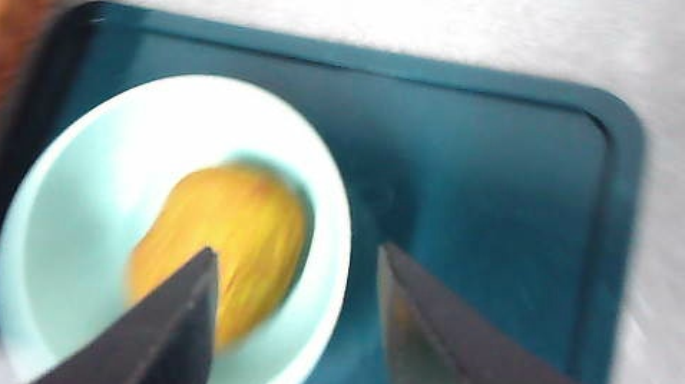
(1) What forward advance puts the fingertips level with the mint bowl at <69, 244>?
Solution: 10.8 cm
(2) Lateral offset, tool tip to the mint bowl at <69, 244>?
Solution: 8.7 cm left
